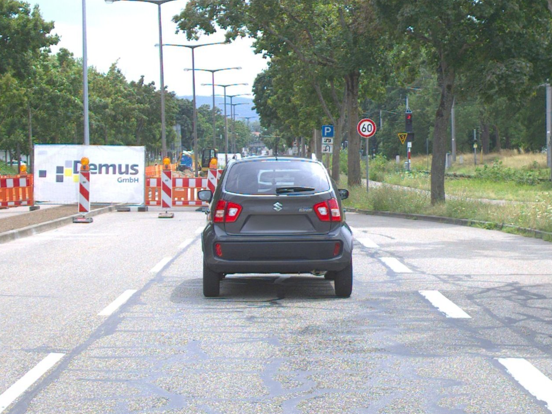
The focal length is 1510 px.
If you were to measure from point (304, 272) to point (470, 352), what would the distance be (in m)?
3.80

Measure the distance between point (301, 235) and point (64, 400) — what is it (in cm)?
630

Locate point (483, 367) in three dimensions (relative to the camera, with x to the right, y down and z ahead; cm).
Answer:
(154, 118, 1117)

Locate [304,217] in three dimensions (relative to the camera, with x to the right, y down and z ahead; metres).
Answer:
(0.30, 0.11, 15.60)

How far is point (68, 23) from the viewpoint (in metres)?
71.8

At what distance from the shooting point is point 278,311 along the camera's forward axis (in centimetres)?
1528

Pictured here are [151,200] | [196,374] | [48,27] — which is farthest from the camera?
[48,27]

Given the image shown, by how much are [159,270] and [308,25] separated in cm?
3318

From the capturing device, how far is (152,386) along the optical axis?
1015 centimetres

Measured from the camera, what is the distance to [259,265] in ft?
51.5

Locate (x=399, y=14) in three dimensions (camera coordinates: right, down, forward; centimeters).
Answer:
(319, -494, 3897)

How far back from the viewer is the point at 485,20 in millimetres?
42763

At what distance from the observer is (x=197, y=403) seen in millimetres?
9658

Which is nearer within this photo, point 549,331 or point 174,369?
point 174,369

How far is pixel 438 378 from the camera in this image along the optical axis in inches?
420

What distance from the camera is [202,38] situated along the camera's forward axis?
171 ft

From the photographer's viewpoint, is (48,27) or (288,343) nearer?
(288,343)

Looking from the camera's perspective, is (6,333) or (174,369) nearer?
(174,369)

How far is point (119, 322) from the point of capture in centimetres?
1417

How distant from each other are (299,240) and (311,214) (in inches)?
11.4

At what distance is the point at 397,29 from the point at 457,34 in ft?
9.49

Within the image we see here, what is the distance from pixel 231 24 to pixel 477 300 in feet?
116

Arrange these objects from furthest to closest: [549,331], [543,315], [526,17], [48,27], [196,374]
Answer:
[48,27]
[526,17]
[543,315]
[549,331]
[196,374]
